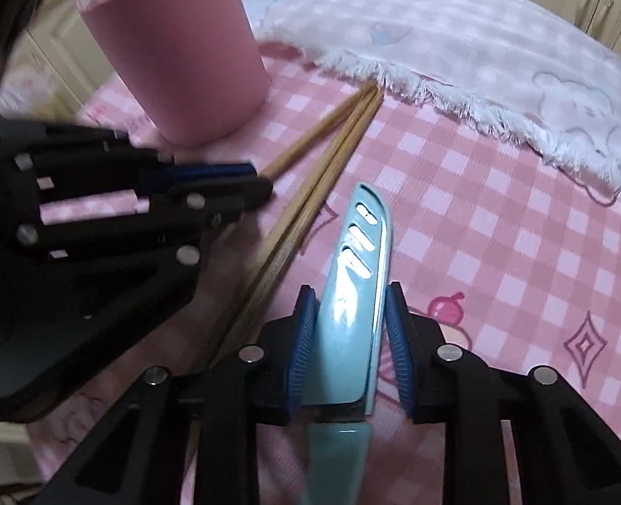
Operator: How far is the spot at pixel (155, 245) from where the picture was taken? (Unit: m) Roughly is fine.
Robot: 0.09 meters
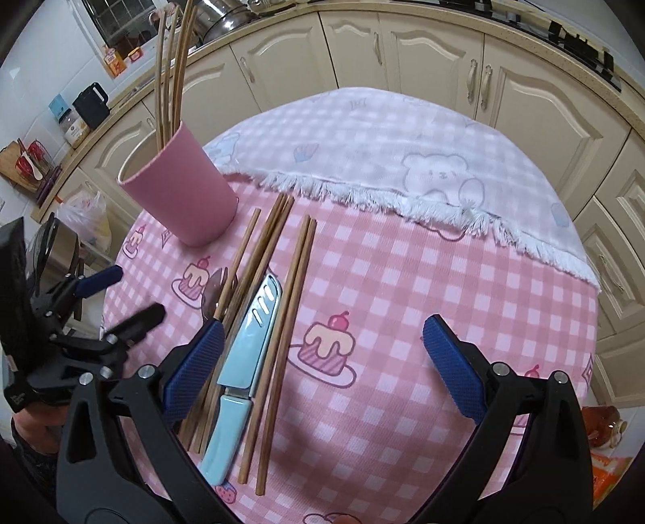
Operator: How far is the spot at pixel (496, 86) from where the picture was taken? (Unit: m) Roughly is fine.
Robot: 0.42 meters
